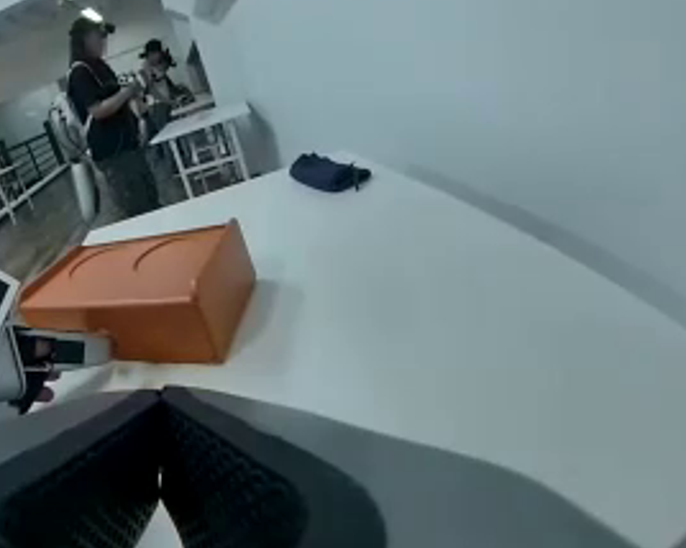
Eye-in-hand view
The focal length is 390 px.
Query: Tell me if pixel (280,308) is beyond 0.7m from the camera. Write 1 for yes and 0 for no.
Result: 0
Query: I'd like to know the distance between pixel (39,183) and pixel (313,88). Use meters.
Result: Close to 3.769m.
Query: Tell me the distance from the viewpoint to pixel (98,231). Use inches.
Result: Somewhere near 28.7in.
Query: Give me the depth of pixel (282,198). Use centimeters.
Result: It's roughly 68.1cm from the lens.
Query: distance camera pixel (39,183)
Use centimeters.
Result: Looks like 326.1cm.
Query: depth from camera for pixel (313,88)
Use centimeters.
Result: The camera is 126.8cm from pixel (313,88).
